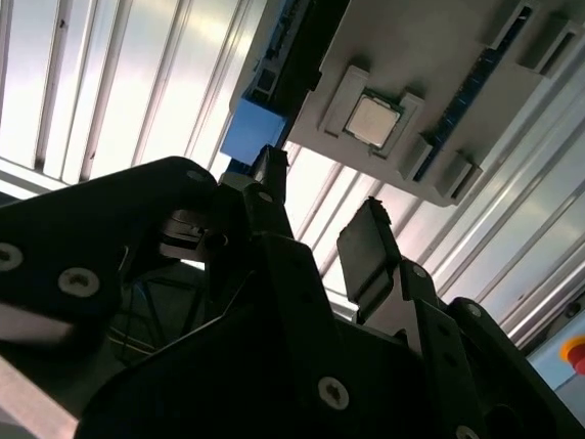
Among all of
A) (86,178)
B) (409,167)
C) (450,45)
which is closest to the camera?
(450,45)

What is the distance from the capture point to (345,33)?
28.8cm

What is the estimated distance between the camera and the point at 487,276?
40.1cm

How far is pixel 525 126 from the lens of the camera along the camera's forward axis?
326 millimetres

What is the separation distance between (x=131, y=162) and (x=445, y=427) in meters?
0.344

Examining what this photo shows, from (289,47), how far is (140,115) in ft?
0.707

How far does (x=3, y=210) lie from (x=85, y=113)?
303mm

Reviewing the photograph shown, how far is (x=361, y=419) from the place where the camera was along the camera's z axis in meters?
0.062

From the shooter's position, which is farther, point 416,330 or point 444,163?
point 444,163

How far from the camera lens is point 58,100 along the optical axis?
0.331 m

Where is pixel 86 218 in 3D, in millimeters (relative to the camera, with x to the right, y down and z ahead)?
(-40, 0, 79)

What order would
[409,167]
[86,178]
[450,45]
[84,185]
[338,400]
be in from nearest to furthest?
[338,400]
[84,185]
[450,45]
[409,167]
[86,178]

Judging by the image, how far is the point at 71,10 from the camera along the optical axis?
29.6 centimetres

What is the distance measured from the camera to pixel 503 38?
10.63 inches

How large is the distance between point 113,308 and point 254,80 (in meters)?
0.125

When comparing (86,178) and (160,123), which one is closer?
(160,123)

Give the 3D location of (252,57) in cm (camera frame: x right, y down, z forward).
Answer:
(-3.0, -12.1, 30.3)

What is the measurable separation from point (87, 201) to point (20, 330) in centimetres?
3.1

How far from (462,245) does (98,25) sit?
1.182 ft

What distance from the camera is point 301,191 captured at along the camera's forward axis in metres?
0.364

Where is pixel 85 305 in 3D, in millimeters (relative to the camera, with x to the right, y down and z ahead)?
(-32, 13, 63)

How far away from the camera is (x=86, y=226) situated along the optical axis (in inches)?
3.03

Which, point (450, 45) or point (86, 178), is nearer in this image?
point (450, 45)
